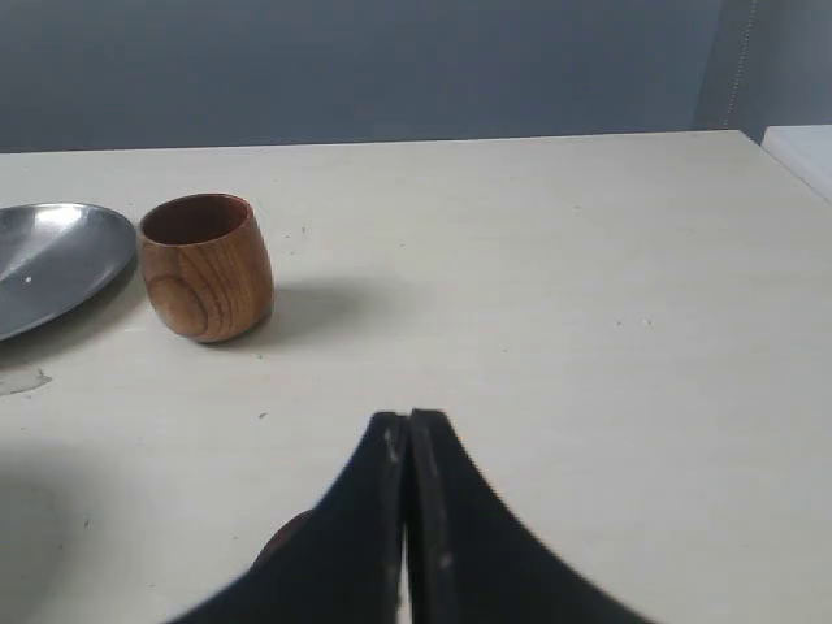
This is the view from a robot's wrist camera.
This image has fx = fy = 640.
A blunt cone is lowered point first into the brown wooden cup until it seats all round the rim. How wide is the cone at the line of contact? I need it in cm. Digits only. 6.1
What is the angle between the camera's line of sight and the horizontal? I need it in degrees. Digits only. 38
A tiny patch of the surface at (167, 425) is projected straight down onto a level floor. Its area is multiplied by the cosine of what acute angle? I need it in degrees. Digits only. 0
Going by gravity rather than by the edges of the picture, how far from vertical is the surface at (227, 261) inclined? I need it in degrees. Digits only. 11
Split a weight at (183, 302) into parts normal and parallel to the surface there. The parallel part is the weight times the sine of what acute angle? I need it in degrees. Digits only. 89
